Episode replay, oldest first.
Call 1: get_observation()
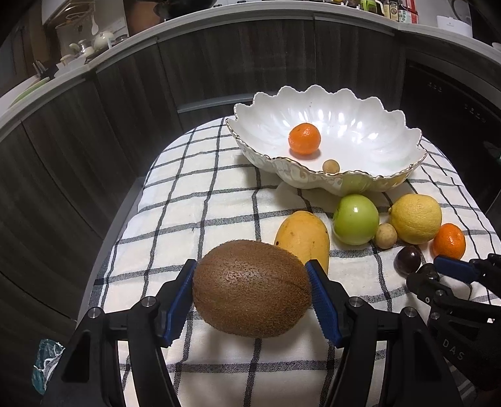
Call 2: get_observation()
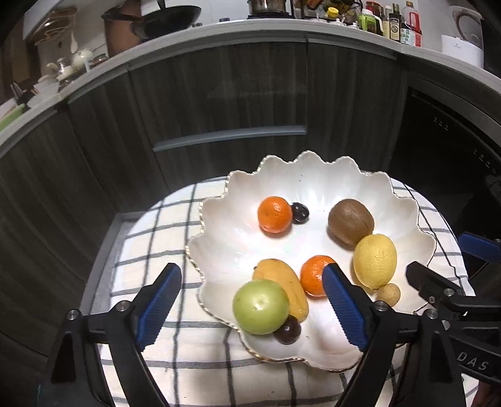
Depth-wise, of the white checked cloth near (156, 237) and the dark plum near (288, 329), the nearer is the dark plum.
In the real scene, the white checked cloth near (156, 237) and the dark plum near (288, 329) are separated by 0.241m, point to point.
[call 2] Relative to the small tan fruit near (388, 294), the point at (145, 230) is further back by 0.151m.
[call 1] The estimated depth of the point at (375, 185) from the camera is 0.173m.
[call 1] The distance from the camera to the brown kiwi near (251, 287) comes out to 0.082m.
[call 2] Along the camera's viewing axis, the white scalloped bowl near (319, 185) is 0.304m out.
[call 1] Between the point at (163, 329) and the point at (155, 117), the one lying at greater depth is the point at (155, 117).
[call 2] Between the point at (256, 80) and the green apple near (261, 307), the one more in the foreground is the green apple near (261, 307).
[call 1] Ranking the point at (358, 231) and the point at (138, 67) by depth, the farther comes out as the point at (138, 67).
